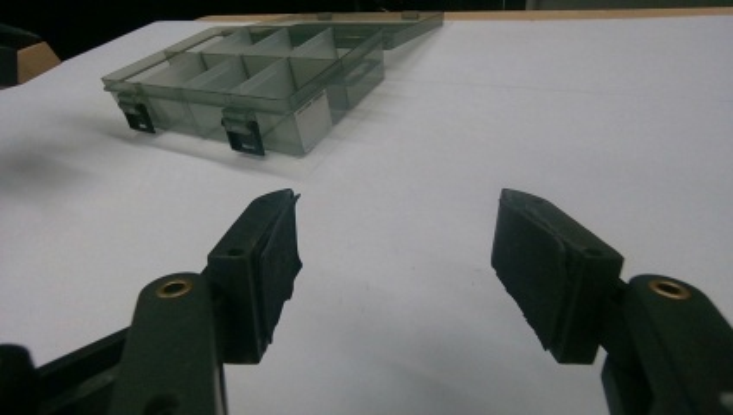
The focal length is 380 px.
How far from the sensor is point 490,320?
0.143 metres

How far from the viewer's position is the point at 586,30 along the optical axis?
341mm

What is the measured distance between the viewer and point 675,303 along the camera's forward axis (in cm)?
6.4

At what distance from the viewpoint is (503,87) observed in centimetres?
28.1

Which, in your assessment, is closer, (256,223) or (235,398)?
(256,223)

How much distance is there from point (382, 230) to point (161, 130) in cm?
22.7

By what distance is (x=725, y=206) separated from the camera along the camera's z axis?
168 mm

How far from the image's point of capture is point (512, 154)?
0.218 meters

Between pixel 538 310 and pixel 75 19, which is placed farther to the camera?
pixel 75 19

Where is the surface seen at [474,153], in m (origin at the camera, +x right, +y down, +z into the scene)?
(0.065, -0.032, 0.225)

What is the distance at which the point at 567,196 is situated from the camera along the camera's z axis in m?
0.187

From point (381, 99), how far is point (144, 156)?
184 millimetres

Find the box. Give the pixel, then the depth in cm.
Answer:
(260,85), 25.9 cm

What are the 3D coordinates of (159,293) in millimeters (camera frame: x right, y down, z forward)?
(-36, 15, 66)

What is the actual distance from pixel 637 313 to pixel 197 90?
258 millimetres

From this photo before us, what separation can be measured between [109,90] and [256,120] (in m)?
0.159

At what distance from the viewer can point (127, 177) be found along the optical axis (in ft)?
0.856

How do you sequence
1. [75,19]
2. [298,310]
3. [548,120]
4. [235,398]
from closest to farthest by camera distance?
[235,398]
[298,310]
[548,120]
[75,19]
